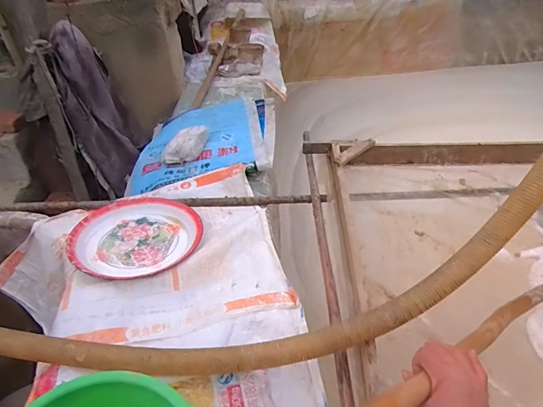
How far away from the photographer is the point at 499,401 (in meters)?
0.789

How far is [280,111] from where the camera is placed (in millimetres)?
2775

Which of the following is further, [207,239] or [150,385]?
[207,239]

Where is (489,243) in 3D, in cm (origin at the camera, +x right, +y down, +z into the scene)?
(42.3, 7.7, 74.4)

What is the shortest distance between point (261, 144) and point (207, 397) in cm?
95.2

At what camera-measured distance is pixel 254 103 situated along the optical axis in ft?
5.373

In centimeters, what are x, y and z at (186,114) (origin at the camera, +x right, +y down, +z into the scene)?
(-39.1, -41.0, 170.4)

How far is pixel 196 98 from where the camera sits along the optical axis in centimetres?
180.9

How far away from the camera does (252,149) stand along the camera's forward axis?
149.3cm

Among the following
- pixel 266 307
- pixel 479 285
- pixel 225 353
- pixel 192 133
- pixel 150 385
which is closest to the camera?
pixel 150 385

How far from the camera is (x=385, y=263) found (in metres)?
1.060

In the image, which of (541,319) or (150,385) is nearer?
(150,385)

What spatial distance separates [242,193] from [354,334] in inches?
25.41

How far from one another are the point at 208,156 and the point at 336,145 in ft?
1.654

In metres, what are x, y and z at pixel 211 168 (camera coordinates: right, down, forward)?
(-0.229, -0.133, 1.408)

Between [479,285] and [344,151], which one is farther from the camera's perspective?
[344,151]

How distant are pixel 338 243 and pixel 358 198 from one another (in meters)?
0.239

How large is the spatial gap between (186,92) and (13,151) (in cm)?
93.1

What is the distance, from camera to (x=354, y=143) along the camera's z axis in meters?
1.294

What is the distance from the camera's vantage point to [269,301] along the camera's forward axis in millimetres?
936

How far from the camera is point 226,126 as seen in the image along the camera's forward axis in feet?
5.230

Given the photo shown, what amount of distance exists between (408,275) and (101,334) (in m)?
0.800

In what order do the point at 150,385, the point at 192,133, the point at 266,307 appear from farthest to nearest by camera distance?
1. the point at 192,133
2. the point at 266,307
3. the point at 150,385
